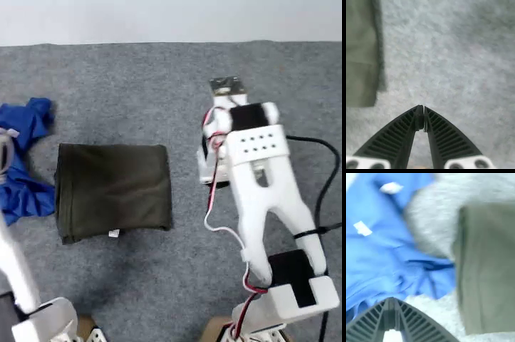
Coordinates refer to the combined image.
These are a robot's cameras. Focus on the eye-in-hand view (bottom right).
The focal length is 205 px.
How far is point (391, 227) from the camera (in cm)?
23.4
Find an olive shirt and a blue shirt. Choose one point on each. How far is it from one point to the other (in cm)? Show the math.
Olive shirt: at (507, 263), depth ≈ 25.6 cm
Blue shirt: at (375, 249), depth ≈ 24.4 cm
Gap across the image ≈ 16.3 cm
Depth gap = 25.6 - 24.4 = 1.2 cm
Total distance = √(gap across the image² + depth gap²) = √(16.3² + 1.2²) = 16.3 cm
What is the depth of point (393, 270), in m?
0.221
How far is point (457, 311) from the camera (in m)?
0.267
